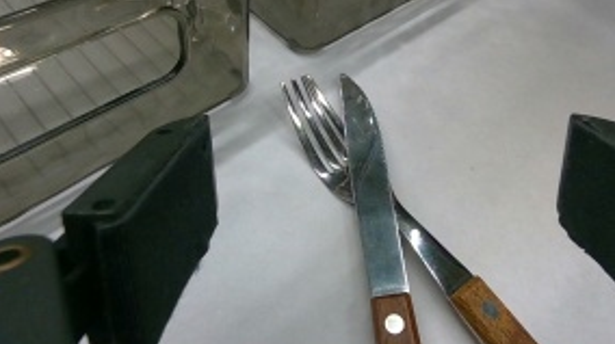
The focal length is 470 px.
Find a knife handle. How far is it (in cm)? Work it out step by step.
Pixel: (390, 310)
Opposite edges: (374, 335), (417, 329)
Size in pixels = sqrt((417 - 374)^2 + (335 - 329)^2) = 43 px
Actual size: about 1.3 cm
Distance from the camera = focal length * actual size / size in pixels = 470 * 1.3 / 43 = 14.2 cm
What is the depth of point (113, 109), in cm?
15.9
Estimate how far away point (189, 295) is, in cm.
15.1
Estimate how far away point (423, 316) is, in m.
0.158
